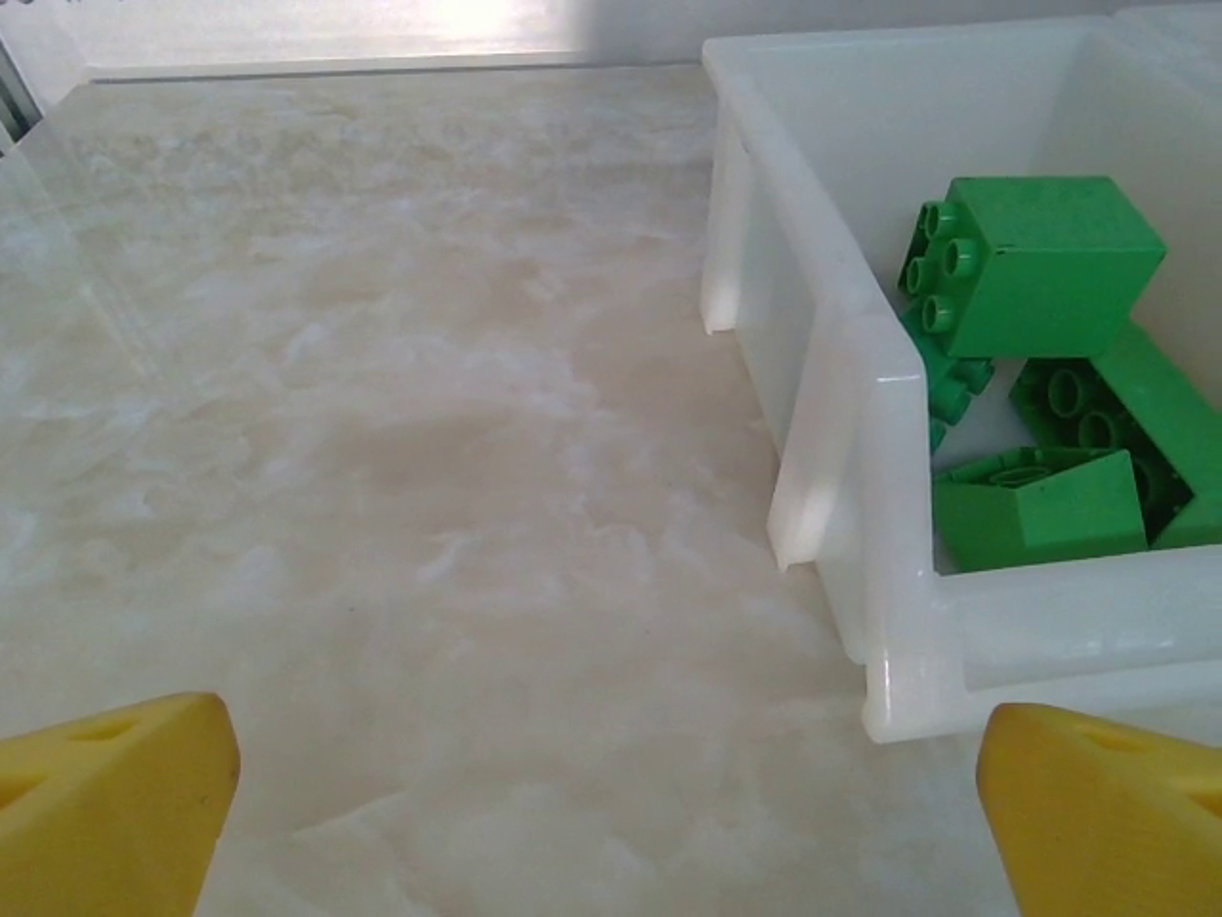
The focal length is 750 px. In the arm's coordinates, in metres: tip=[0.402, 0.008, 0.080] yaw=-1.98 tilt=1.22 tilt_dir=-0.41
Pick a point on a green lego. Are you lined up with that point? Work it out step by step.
Green lego: pixel (1020, 266)
Spot straight below the gripper: (599, 885)
Gap right in the picture: about 0.092 m
Gap up in the picture: about 0.107 m
Picture right, in the arm's axes = (cos(yaw), sin(yaw)) = (cos(-1.98), sin(-1.98)) = (-0.398, -0.917)
Picture up, in the arm's axes = (-sin(yaw), cos(yaw)) = (0.917, -0.398)
Move = gap right * picture right + gap up * picture up = 0.092 * (-0.398, -0.917) + 0.107 * (0.917, -0.398) = (0.062, -0.127) m
Goal = tip + move = (0.402, 0.008) + (0.062, -0.127) = (0.464, -0.119) m
Distance to move = sqrt(0.062^2 + (-0.127)^2) = 0.141 m
Lined up (within 0.02 m)? 0.141 >= 0.02, so no
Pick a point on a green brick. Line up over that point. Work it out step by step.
Green brick: pixel (1121, 400)
Spot straight below the gripper: (599, 885)
Gap right in the picture: about 0.122 m
Gap up in the picture: about 0.093 m
Picture right, in the arm's axes = (cos(yaw), sin(yaw)) = (cos(-1.98), sin(-1.98)) = (-0.398, -0.917)
Picture up, in the arm's axes = (-sin(yaw), cos(yaw)) = (0.917, -0.398)
Move = gap right * picture right + gap up * picture up = 0.122 * (-0.398, -0.917) + 0.093 * (0.917, -0.398) = (0.037, -0.149) m
Goal = tip + move = (0.402, 0.008) + (0.037, -0.149) = (0.439, -0.141) m
Distance to move = sqrt(0.037^2 + (-0.149)^2) = 0.154 m
Lined up to begin with (within 0.02 m)? 0.154 >= 0.02, so no
